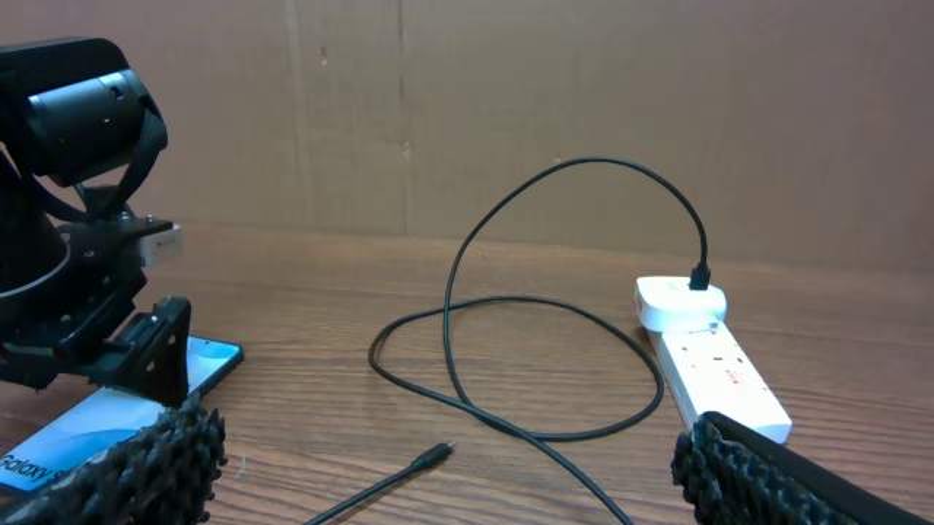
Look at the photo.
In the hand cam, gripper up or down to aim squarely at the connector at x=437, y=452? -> Down
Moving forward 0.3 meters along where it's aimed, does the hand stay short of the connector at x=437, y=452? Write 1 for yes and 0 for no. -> 0
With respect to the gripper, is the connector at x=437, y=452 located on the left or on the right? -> Left
